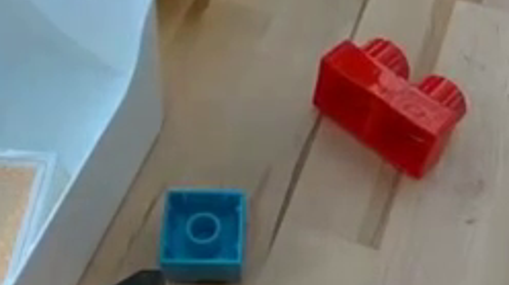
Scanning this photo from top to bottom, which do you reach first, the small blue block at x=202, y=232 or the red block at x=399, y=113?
the red block
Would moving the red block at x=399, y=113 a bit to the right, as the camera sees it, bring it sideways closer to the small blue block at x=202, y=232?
no
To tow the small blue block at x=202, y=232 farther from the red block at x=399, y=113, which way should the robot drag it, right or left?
left
